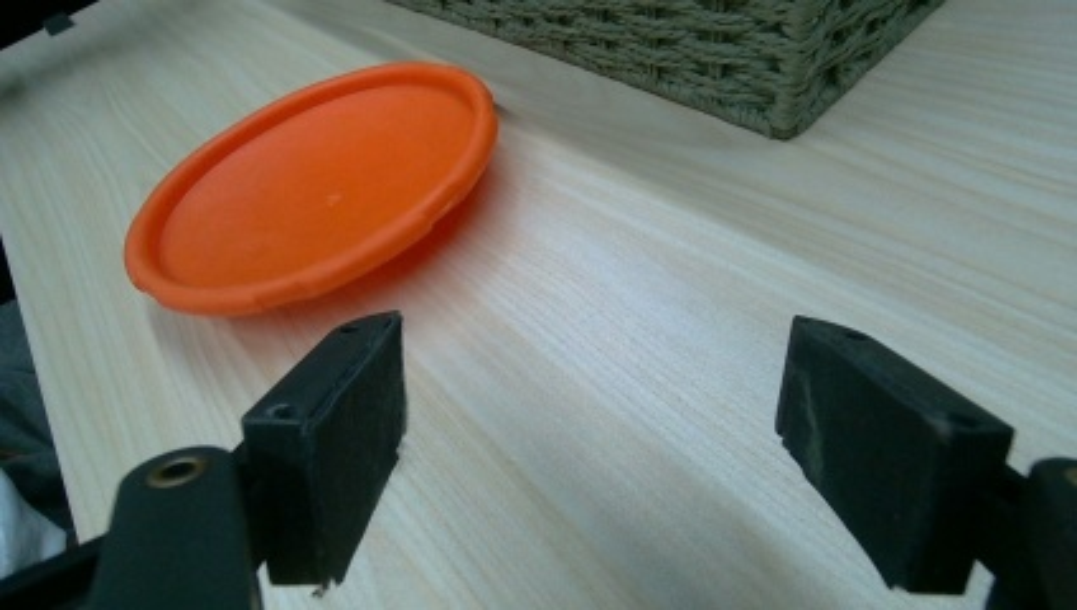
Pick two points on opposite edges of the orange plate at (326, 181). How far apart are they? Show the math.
Real size ~ 14.6 cm
Edges: (132, 281), (491, 101)
Apparent size = sqrt((491 - 132)**2 + (281 - 101)**2) = 402 px
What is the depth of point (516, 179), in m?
0.215
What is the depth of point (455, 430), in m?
0.156
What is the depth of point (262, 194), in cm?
23.7
